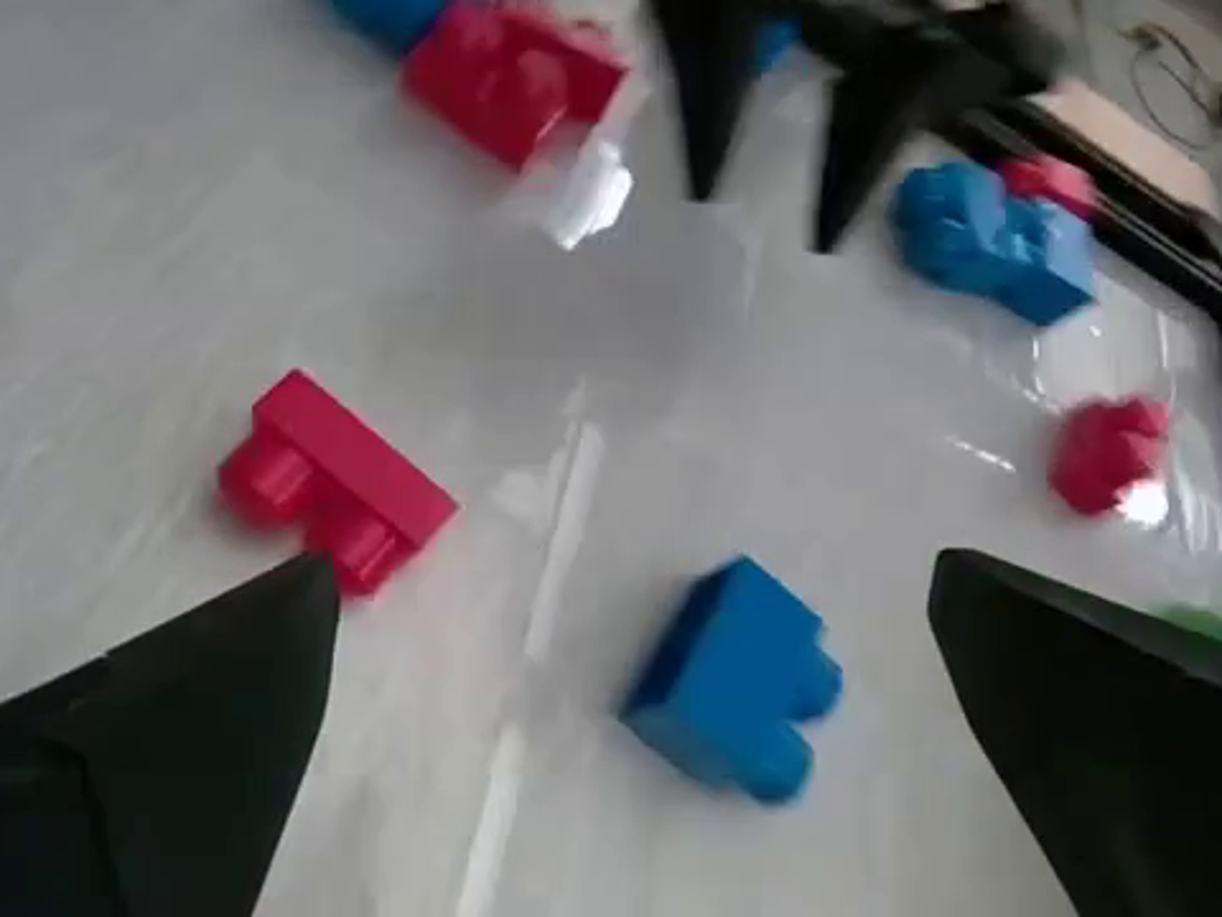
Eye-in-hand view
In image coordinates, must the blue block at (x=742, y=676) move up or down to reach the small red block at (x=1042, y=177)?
up
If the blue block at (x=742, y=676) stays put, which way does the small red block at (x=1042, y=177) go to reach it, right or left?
left
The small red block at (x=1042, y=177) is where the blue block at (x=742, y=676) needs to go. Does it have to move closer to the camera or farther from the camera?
farther
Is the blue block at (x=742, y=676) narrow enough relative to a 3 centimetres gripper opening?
no
